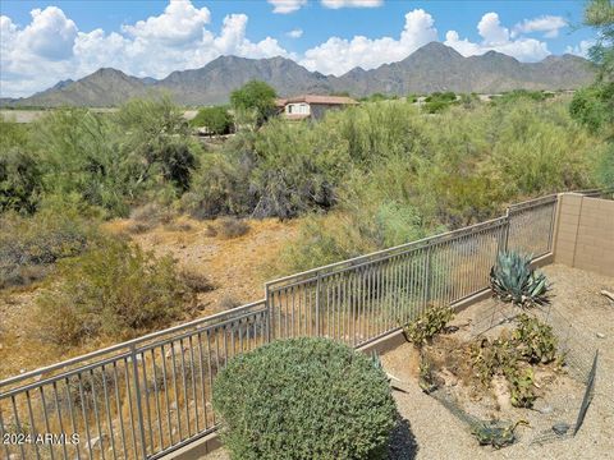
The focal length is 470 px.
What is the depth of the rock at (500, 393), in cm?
535.2
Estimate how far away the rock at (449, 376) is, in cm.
569.1
